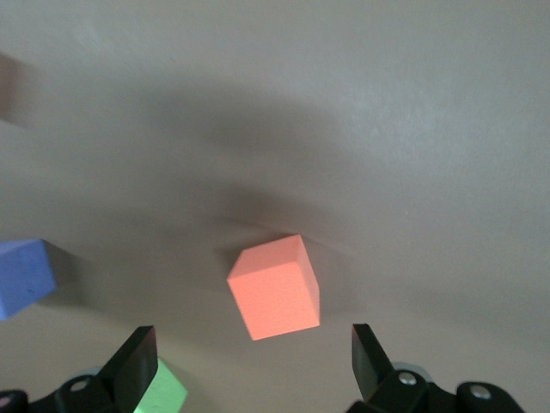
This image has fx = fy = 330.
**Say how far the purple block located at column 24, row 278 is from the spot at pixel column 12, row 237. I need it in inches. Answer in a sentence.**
The real-world distance between the purple block located at column 24, row 278 and the spot at pixel column 12, row 237 is approximately 2.3 inches.

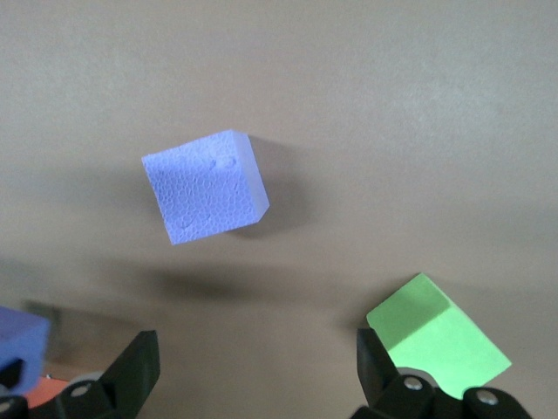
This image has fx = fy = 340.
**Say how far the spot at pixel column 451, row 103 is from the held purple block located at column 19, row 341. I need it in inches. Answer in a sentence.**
The real-world distance between the spot at pixel column 451, row 103 and the held purple block located at column 19, row 341 is approximately 13.6 inches.

